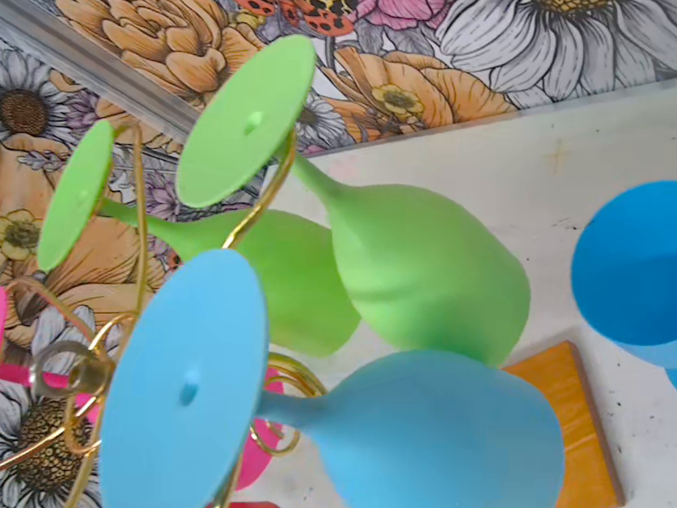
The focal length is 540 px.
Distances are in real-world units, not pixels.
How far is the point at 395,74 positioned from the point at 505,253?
399 millimetres

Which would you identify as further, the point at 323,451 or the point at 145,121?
the point at 145,121

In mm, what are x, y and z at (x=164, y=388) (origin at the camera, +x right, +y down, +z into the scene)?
(-47, 36, 167)

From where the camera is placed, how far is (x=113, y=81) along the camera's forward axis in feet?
2.674

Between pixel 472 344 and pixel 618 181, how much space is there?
279mm

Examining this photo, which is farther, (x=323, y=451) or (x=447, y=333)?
(x=447, y=333)

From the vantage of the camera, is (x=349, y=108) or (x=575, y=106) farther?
(x=349, y=108)

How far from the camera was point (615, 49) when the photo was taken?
1.509ft

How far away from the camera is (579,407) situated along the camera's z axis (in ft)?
1.260

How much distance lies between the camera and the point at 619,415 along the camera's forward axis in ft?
1.245

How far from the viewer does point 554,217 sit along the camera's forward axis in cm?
48.5

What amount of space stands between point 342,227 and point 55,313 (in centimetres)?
65.1

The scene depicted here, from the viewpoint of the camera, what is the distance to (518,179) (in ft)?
1.745

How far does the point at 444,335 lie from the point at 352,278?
52mm

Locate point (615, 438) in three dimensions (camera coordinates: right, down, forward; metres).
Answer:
(0.209, 0.131, 0.376)

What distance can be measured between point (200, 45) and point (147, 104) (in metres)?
0.171

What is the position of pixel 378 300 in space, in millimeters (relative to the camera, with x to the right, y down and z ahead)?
(21, 21, 253)

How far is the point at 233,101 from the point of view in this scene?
0.230 meters

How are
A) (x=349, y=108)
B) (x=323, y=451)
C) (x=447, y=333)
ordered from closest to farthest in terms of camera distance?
1. (x=323, y=451)
2. (x=447, y=333)
3. (x=349, y=108)

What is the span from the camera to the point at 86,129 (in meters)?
0.814

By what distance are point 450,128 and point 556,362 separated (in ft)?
1.082

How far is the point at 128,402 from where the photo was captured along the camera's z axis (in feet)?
0.579

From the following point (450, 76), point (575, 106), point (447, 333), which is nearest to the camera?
point (447, 333)
